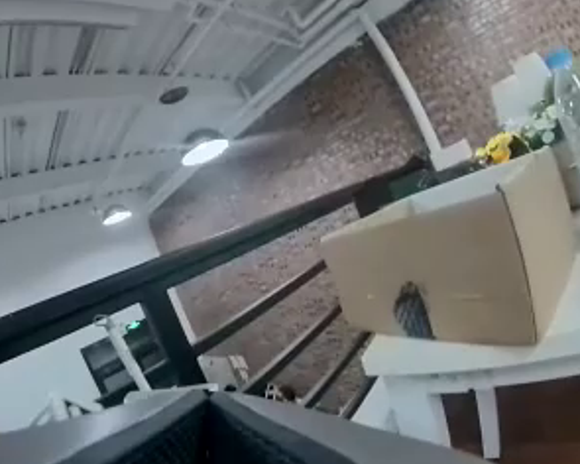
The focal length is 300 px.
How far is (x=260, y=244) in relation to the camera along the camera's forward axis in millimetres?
885

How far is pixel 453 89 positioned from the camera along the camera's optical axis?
2.619 metres

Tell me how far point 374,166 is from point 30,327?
3.225 metres

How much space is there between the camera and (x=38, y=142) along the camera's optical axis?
8.042ft

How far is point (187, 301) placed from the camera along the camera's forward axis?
5117 mm

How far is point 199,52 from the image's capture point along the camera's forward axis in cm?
276.6

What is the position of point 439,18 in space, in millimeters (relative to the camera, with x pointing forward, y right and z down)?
(2491, 1504, -1987)

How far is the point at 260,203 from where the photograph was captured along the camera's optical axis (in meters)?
4.044

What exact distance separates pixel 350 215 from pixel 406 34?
1.934 m

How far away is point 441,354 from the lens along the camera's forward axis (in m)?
0.284

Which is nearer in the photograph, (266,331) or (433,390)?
(433,390)

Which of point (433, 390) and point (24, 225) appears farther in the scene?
point (24, 225)

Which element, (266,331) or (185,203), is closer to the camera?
(266,331)

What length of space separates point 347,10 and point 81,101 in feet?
9.058

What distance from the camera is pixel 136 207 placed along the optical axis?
5068mm

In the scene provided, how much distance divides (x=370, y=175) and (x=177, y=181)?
309.9 centimetres

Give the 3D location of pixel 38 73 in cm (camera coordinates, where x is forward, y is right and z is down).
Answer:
(173.7, -198.2, -138.8)

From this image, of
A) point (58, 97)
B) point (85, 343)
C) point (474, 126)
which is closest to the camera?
point (58, 97)

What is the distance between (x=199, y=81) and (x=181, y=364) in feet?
11.420

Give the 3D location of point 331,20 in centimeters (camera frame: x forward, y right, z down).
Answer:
(282.8, 52.1, -217.9)

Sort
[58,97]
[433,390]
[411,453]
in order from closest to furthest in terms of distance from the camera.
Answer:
[411,453], [433,390], [58,97]

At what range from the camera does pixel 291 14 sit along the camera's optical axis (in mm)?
2738

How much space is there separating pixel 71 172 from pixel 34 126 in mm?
1179
